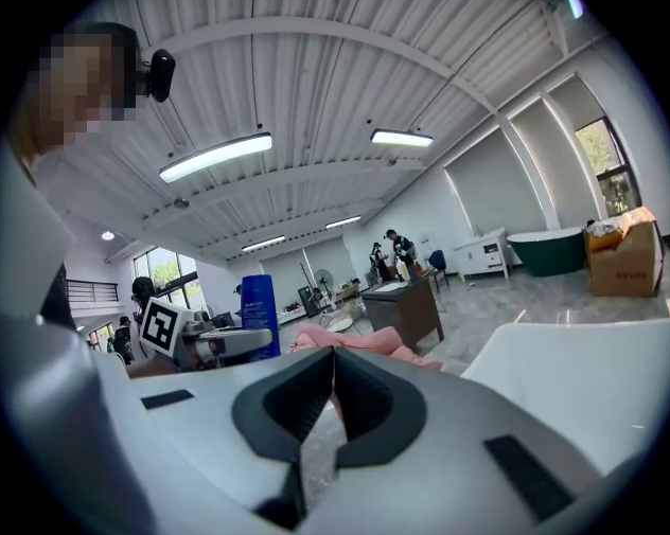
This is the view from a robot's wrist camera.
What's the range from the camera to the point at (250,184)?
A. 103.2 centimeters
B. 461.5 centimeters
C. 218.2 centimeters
C.
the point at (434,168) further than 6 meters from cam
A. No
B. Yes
A.
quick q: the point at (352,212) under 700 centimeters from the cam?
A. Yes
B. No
A.
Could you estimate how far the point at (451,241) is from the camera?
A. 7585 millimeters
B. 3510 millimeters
B.
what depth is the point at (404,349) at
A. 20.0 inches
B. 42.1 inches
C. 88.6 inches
B.
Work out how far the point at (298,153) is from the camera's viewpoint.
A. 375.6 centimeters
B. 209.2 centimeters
B.
